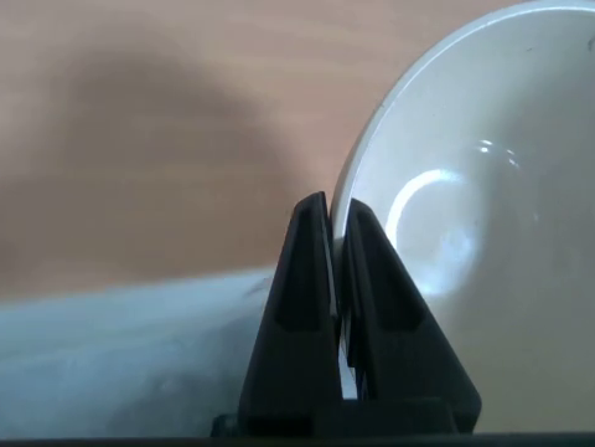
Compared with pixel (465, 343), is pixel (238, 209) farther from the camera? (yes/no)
yes
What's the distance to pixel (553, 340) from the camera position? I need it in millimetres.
144 mm
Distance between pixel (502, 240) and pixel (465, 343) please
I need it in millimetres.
44 mm
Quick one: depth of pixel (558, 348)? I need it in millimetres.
142 mm
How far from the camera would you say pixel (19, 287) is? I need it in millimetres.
150 mm
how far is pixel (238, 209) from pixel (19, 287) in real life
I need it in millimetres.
95 mm
